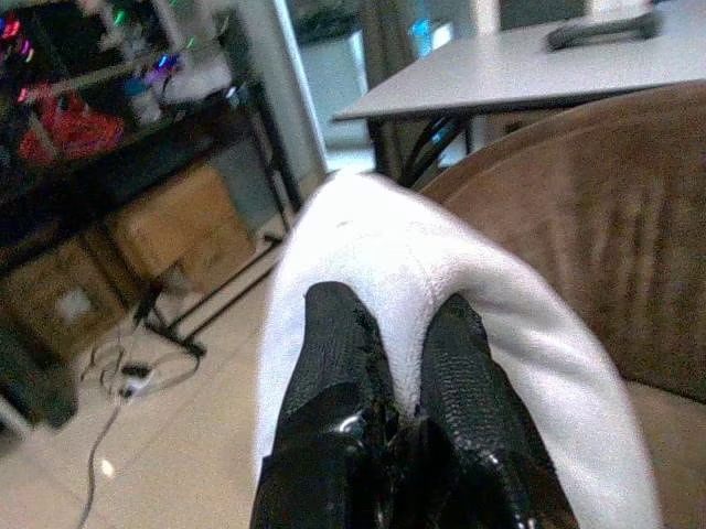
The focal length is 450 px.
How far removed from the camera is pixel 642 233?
548 millimetres

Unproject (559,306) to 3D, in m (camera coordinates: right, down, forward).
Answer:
(0.057, 0.013, 0.124)

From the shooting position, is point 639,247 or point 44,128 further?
point 44,128

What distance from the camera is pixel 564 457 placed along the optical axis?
9.6 centimetres

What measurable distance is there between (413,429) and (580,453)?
0.06m

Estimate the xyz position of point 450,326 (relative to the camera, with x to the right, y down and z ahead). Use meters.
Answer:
(0.015, 0.010, 0.071)

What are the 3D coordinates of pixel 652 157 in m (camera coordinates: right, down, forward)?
(0.360, -0.126, 0.541)

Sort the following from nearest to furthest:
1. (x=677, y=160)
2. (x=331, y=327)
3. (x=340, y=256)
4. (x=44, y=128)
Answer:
(x=331, y=327), (x=340, y=256), (x=677, y=160), (x=44, y=128)

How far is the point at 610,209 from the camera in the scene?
56.4 centimetres

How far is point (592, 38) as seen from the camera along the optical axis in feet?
2.88

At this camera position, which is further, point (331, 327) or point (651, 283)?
point (651, 283)

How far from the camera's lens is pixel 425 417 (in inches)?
2.41

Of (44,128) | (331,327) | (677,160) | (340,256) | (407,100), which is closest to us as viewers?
(331,327)

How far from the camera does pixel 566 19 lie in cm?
115.7

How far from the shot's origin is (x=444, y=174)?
66.0 centimetres

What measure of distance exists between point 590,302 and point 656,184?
0.17 m

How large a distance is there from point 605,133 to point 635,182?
0.08 meters

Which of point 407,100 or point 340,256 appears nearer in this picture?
point 340,256

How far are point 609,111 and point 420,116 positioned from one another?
340mm

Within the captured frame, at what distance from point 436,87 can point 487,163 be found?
358 millimetres

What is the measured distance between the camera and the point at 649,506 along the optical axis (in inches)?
3.71

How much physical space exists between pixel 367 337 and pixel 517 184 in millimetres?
588

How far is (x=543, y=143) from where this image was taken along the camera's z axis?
1.998 ft
